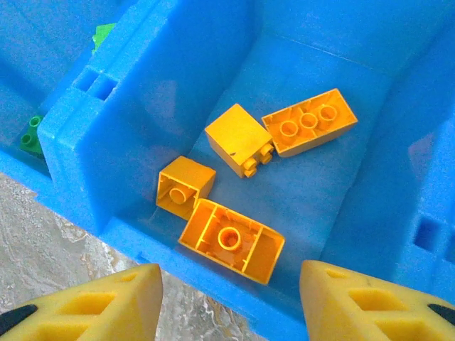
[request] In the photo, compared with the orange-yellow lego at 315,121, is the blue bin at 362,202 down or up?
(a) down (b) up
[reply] a
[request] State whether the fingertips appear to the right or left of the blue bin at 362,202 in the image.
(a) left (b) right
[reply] a
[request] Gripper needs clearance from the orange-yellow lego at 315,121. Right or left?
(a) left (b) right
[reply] a
